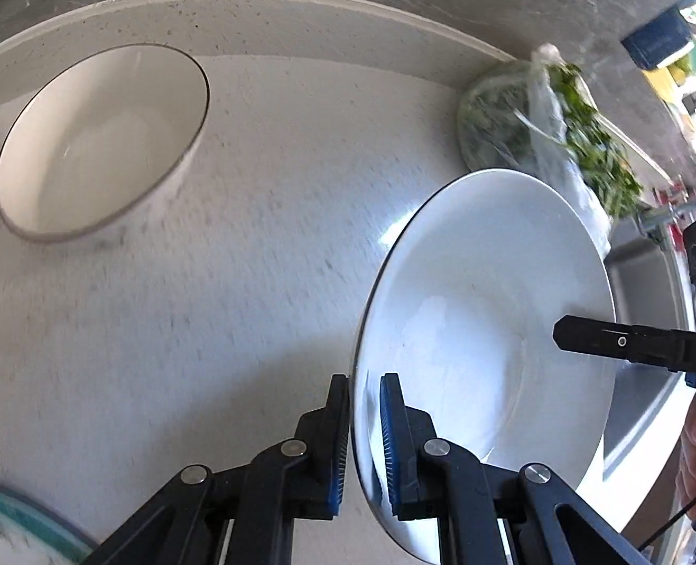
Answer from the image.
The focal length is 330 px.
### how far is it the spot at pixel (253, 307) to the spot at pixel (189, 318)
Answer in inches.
roughly 1.7 inches

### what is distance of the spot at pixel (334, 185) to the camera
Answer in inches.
It's 10.1 inches away.

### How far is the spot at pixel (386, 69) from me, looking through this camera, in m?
It's about 0.302 metres away.

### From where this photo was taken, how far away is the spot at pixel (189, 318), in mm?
192 millimetres or so.

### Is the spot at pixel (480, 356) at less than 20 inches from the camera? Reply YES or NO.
YES.

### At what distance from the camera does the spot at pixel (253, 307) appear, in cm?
About 21.0 centimetres from the camera.

